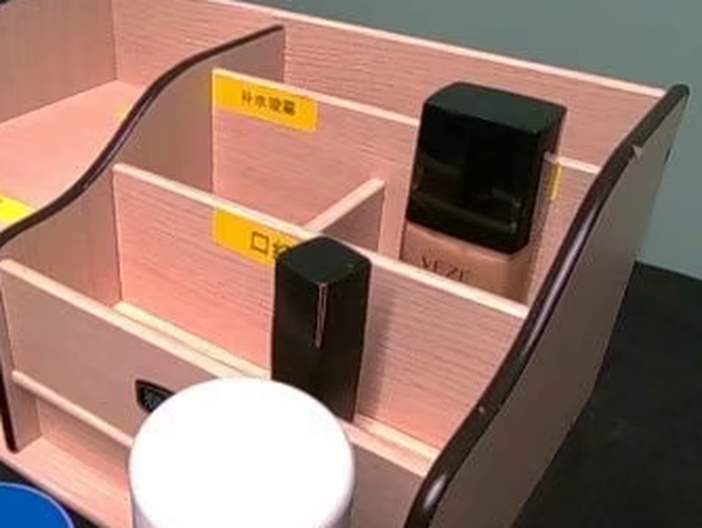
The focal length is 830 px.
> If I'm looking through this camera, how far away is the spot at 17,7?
Depth: 366 mm.
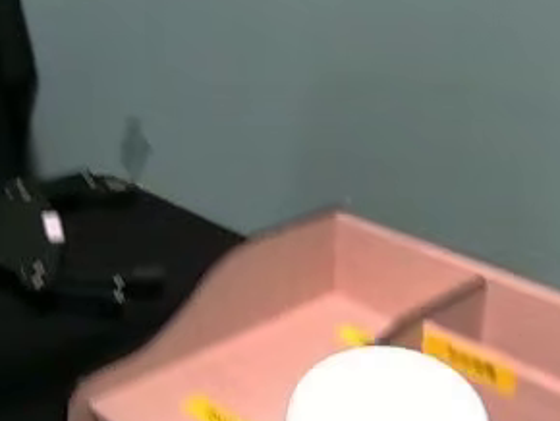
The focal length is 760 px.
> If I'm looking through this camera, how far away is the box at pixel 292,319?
Depth: 442 mm.
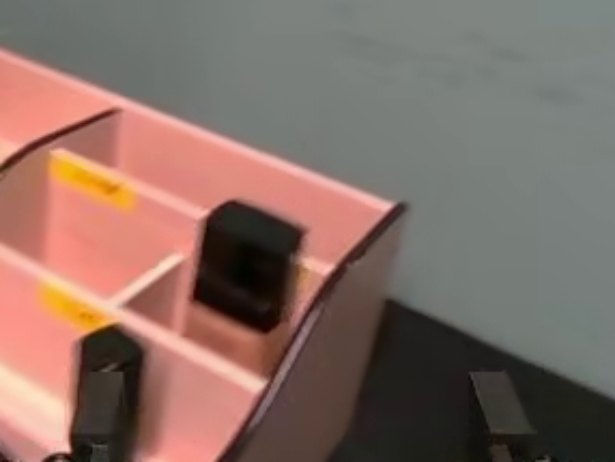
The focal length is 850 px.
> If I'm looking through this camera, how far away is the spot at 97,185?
Depth: 404 mm.
